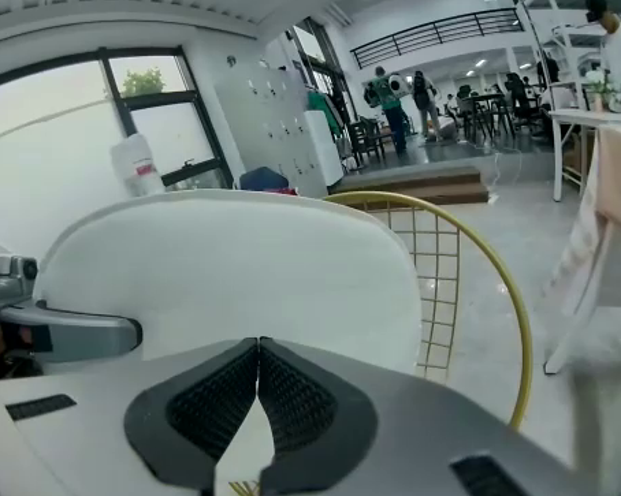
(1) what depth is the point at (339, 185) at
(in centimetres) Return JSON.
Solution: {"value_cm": 284.3}
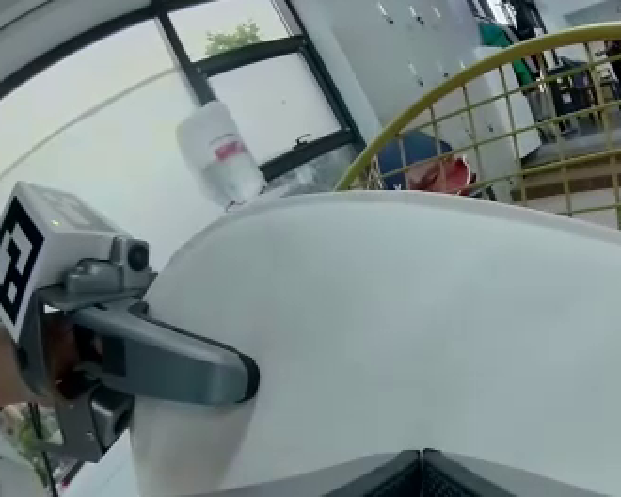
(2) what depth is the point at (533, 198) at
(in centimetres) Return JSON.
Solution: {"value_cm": 176.6}
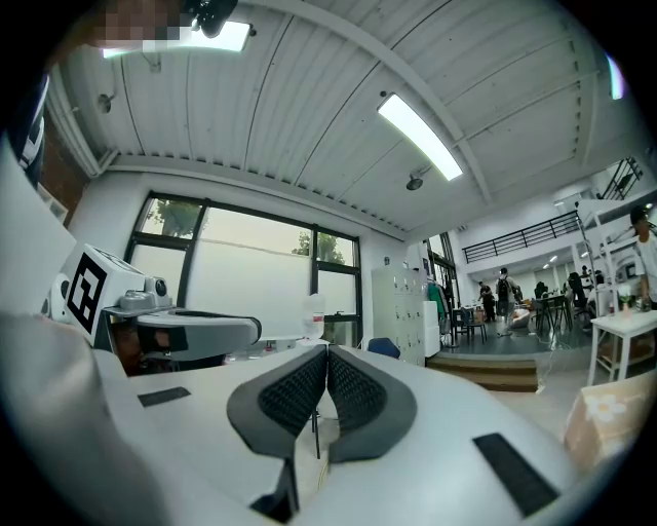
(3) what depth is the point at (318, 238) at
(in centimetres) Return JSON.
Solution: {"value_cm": 261.5}
